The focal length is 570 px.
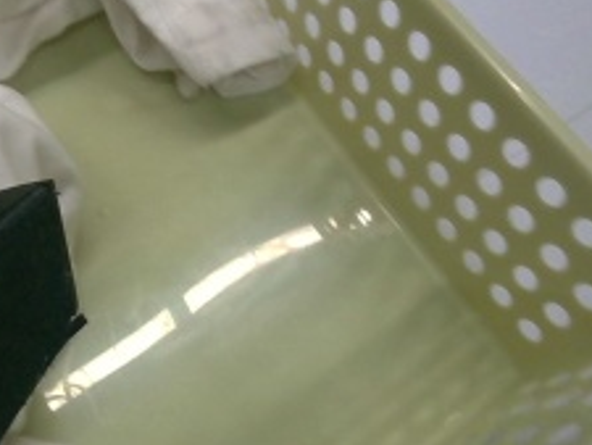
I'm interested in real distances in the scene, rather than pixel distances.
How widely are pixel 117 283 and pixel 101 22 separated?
0.392 ft

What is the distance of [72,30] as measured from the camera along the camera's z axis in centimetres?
24.5

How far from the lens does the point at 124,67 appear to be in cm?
24.1

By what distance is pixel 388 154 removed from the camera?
0.706 ft

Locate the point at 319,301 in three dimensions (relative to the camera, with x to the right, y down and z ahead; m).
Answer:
(0.009, 0.029, 0.207)

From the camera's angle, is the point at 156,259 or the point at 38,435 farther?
the point at 156,259

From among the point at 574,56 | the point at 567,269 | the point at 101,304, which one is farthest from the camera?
the point at 574,56

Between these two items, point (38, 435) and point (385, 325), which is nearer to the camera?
point (38, 435)

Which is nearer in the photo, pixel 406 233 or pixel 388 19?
pixel 388 19

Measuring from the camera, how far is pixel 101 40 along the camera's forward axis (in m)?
0.245

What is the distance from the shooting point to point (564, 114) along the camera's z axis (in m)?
0.270

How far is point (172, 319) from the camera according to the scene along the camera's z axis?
0.195 m

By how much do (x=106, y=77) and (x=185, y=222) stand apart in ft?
0.240

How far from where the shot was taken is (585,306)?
0.546 ft

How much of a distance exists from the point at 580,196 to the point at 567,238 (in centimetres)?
1.5

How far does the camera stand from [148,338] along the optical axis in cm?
19.1

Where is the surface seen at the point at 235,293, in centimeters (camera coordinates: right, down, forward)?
(-2.1, 2.5, 20.3)

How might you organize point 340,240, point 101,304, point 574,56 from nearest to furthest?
point 101,304 → point 340,240 → point 574,56

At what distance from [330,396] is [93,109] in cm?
14.3

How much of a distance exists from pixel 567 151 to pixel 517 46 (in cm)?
15.5

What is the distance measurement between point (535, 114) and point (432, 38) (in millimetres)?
40

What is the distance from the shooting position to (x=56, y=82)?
23.3 centimetres

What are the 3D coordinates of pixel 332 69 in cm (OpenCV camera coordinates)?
(1.4, -5.8, 22.0)
